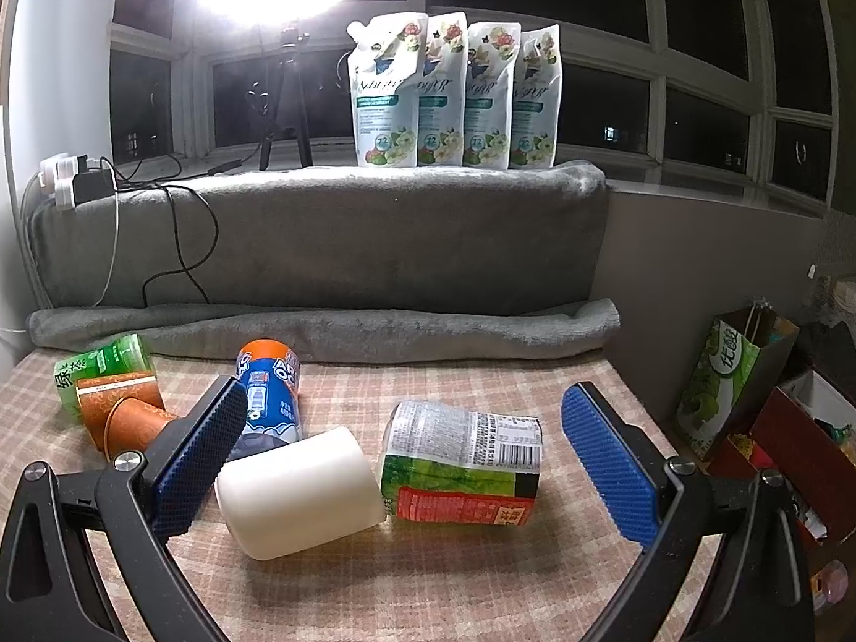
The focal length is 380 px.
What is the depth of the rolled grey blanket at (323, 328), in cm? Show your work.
Real size ≈ 5.9 cm
Edges: (323, 309), (324, 363)
Apparent size = sqrt((324 - 323)^2 + (363 - 309)^2) = 54 px
Distance from the camera = focal length * real size / apparent size = 380 * 5.9 / 54 = 41.5 cm
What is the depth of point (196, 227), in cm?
38.7
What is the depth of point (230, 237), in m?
0.395
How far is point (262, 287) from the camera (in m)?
0.419
